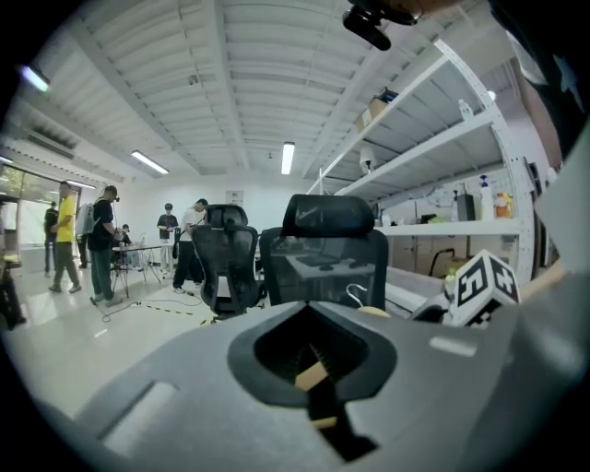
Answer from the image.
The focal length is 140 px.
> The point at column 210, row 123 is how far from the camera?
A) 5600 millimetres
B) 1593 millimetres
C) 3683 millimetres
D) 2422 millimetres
B) 1593 millimetres
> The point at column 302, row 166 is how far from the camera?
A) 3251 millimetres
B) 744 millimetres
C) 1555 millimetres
A) 3251 millimetres
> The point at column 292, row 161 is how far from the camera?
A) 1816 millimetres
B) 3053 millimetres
B) 3053 millimetres
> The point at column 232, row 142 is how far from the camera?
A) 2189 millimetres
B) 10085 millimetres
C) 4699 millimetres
A) 2189 millimetres
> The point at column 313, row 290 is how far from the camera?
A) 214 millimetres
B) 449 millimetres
B) 449 millimetres
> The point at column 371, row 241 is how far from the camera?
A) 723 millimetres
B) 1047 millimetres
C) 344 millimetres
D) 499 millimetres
D) 499 millimetres
